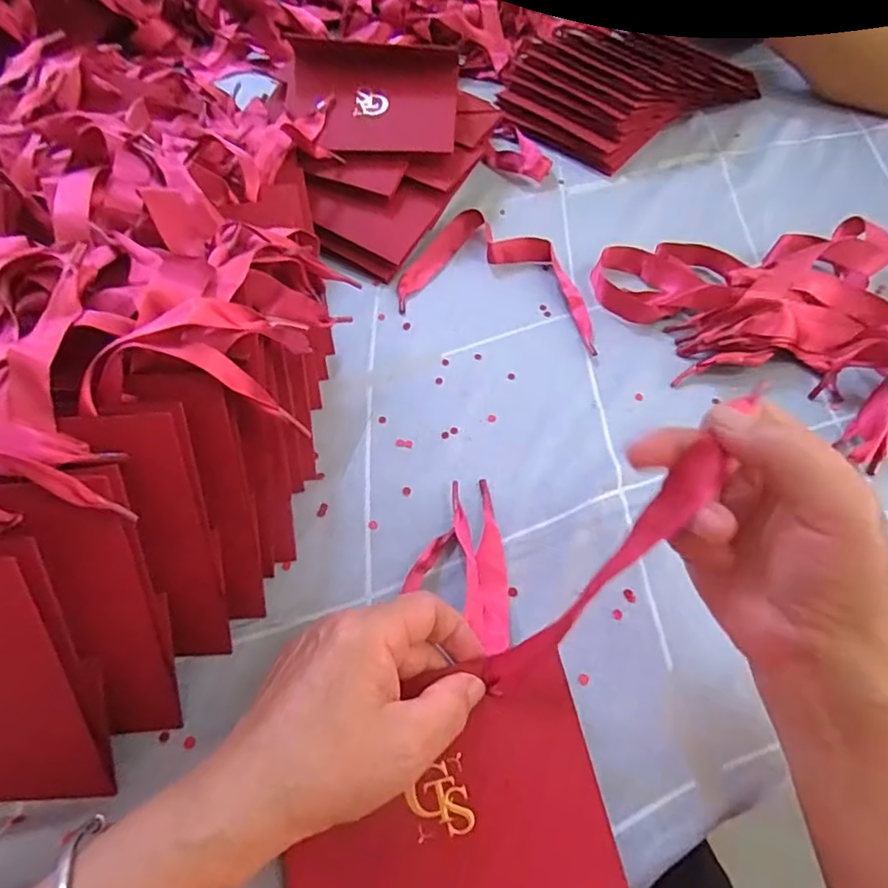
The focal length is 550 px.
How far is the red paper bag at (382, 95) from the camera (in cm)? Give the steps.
Endpoints: (287, 92), (457, 104)
Actual span ≈ 14.1 cm
Apparent span = √((457 − 287)² + (104 − 92)²) = 170 px
Distance from the camera = focal length × actual span / apparent span = 550 × 14.1 / 170 = 45.6 cm
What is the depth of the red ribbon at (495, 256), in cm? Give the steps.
Endpoints: (396, 286), (593, 330)
Actual span ≈ 15.6 cm
Apparent span = √((593 − 396)² + (330 − 286)²) = 202 px
Distance from the camera = focal length × actual span / apparent span = 550 × 15.6 / 202 = 42.5 cm
